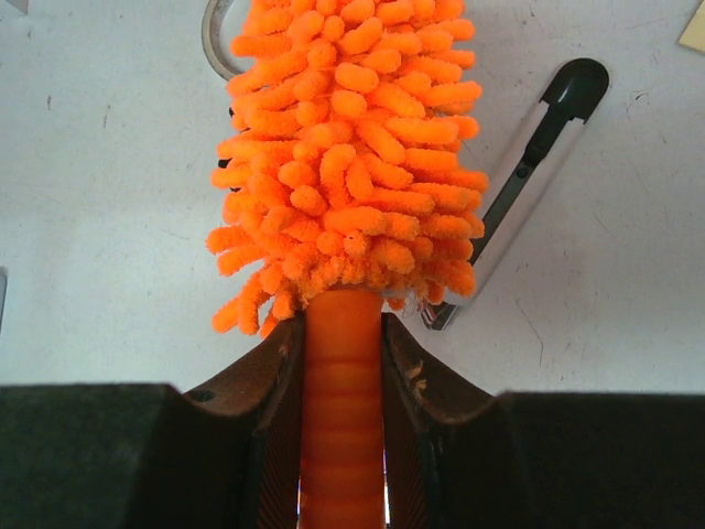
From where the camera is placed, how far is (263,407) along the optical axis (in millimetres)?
69

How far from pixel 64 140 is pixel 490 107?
0.996 feet

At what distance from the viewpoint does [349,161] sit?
12.9 centimetres

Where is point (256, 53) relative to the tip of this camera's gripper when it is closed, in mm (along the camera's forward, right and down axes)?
(3, -32, -93)

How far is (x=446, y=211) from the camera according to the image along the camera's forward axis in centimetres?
13.3

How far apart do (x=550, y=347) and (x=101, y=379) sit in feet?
0.94

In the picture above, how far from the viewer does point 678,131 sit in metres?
0.23

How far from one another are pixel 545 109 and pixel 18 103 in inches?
15.01

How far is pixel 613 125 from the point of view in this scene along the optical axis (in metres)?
0.24

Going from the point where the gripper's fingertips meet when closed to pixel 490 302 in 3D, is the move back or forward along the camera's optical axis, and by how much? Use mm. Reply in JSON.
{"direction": "forward", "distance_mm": 92}

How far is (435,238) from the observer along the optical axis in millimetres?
132

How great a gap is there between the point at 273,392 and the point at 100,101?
328 mm

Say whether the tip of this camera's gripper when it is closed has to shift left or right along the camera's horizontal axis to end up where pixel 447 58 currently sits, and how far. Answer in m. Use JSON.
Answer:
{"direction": "right", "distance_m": 0.035}

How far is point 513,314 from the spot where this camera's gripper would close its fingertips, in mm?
127

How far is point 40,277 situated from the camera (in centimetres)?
31.6

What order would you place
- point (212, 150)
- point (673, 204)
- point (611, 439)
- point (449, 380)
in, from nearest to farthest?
1. point (611, 439)
2. point (449, 380)
3. point (673, 204)
4. point (212, 150)

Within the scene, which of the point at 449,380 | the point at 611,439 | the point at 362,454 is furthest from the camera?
the point at 362,454

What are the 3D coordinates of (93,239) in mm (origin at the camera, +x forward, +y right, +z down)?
(308, -184, -21)

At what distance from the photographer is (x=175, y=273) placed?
0.29m

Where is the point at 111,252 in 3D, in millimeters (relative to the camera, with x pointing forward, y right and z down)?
(303, -168, -11)

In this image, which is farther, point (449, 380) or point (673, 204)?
point (673, 204)

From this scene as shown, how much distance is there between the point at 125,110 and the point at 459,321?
0.902 ft

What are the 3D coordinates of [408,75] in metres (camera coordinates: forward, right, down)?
(0.141, 0.018, -0.063)

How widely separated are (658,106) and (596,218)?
6.8 centimetres

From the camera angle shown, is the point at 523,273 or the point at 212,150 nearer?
the point at 523,273

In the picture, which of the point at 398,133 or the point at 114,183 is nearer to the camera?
the point at 398,133

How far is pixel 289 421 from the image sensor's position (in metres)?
0.09
